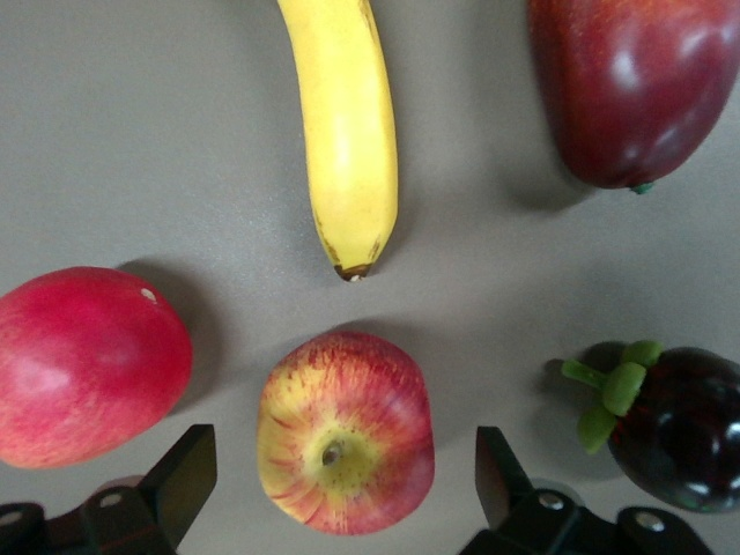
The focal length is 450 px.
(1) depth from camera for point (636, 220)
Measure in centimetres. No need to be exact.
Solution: 20cm
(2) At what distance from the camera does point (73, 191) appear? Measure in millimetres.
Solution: 208mm
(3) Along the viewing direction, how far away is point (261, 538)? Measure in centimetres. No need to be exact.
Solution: 23cm
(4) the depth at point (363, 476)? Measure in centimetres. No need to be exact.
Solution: 15cm
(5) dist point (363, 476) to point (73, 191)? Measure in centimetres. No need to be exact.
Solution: 18cm
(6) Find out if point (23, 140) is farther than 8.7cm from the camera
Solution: yes
